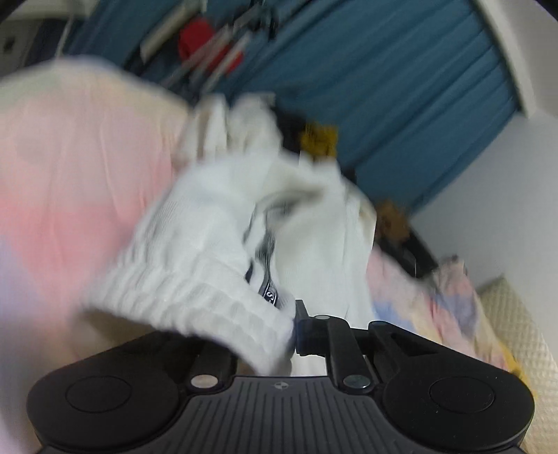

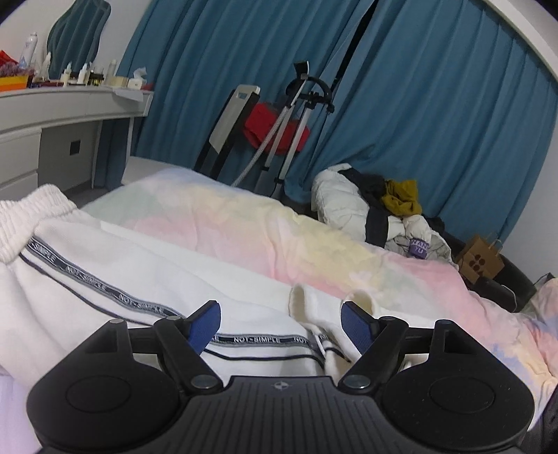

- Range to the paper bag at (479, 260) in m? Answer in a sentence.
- The distance between the lens and the paper bag at (479, 260) is 1.42 meters.
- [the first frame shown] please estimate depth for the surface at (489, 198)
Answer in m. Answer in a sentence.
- The distance between the lens and the surface at (489, 198) is 1.63 meters.
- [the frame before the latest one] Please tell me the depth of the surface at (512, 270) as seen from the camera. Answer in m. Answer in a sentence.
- The surface at (512, 270) has a depth from the camera of 1.31 meters.
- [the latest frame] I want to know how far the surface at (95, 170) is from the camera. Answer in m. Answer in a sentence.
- Measured from the camera, the surface at (95, 170) is 1.54 meters away.
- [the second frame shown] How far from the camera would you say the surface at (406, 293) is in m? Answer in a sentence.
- The camera sees the surface at (406, 293) at a depth of 0.46 meters.
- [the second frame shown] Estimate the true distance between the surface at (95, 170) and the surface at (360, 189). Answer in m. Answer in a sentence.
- Measured in 3D, the distance from the surface at (95, 170) to the surface at (360, 189) is 1.79 meters.
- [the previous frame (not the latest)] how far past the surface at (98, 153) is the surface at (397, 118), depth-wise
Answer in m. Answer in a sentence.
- Relative to the surface at (98, 153), the surface at (397, 118) is further back by 1.34 meters.
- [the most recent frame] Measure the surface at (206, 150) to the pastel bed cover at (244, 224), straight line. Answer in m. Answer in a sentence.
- Taking depth into account, the surface at (206, 150) and the pastel bed cover at (244, 224) are 1.12 meters apart.
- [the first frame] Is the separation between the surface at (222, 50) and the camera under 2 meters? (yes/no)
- yes
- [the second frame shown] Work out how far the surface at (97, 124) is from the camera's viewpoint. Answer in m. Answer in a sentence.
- The camera is separated from the surface at (97, 124) by 1.37 meters.
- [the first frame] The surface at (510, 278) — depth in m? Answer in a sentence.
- Measured from the camera, the surface at (510, 278) is 1.30 meters away.
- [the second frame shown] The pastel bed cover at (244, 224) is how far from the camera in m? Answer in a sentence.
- The depth of the pastel bed cover at (244, 224) is 0.47 meters.
